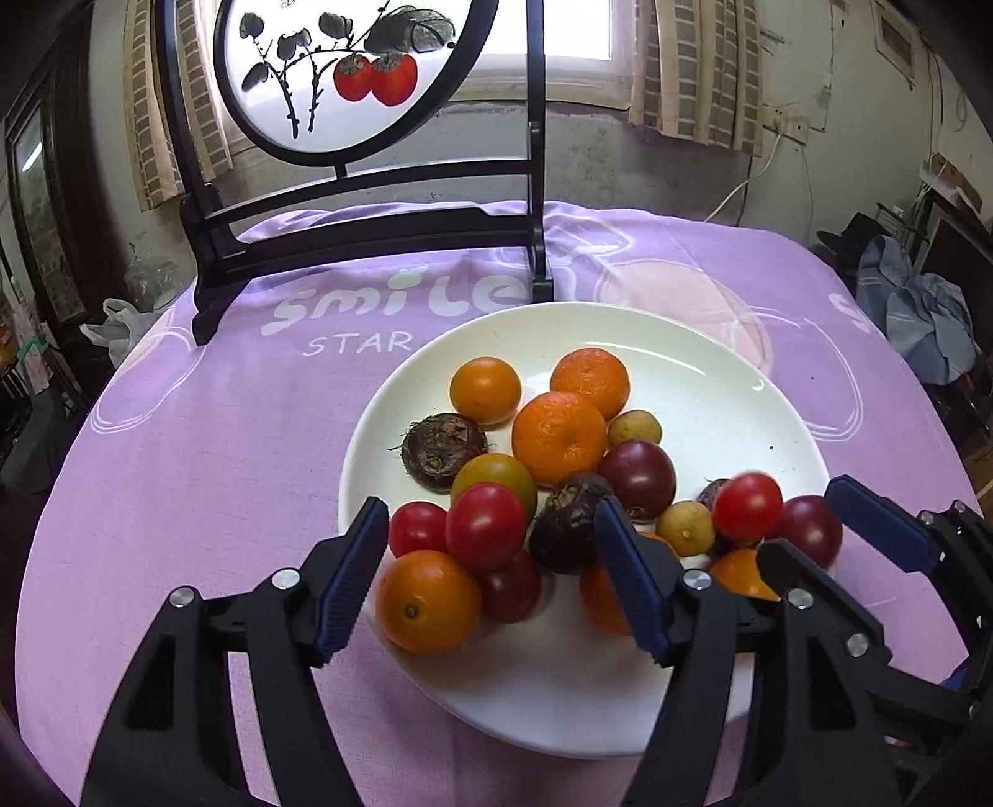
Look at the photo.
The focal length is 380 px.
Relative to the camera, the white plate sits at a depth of five inches.
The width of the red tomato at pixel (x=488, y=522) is one inch.
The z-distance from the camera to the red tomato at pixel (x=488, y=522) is five inches.
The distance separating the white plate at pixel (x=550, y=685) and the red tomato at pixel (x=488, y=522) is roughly three inches.
